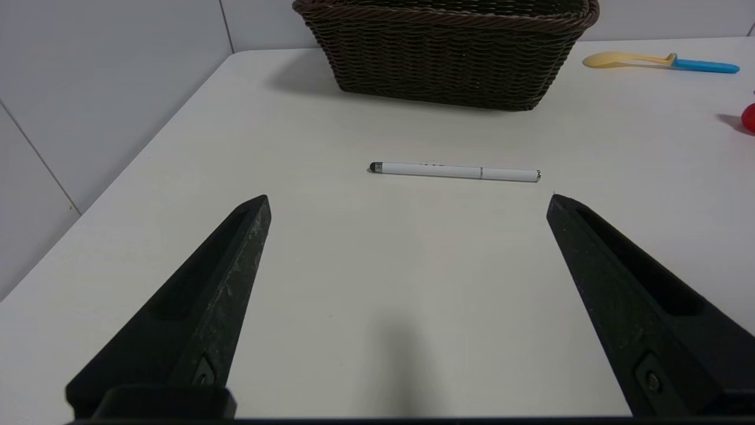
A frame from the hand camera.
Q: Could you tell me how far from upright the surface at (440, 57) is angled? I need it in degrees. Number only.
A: 13
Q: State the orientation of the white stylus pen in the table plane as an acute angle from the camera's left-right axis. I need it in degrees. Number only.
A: 8
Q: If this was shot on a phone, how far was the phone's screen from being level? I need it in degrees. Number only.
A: 46
